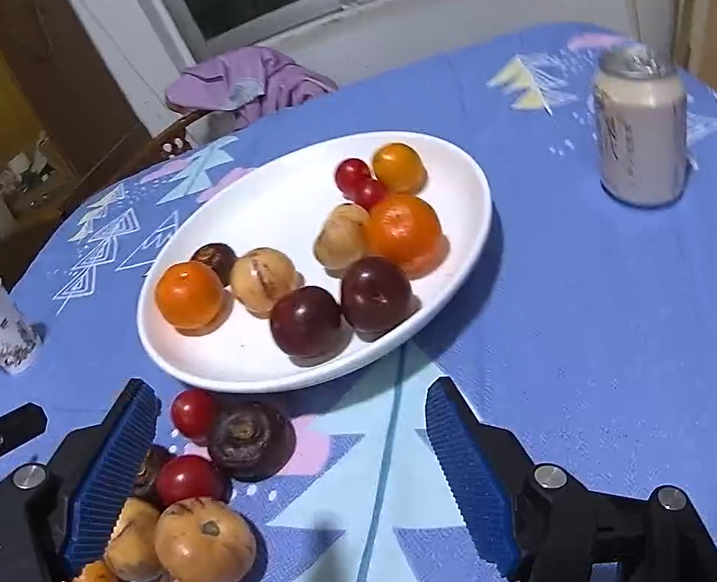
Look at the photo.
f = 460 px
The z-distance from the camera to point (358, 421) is 22.8 cm.
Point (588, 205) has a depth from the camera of 28.1 cm.
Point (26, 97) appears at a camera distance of 90.8 cm.
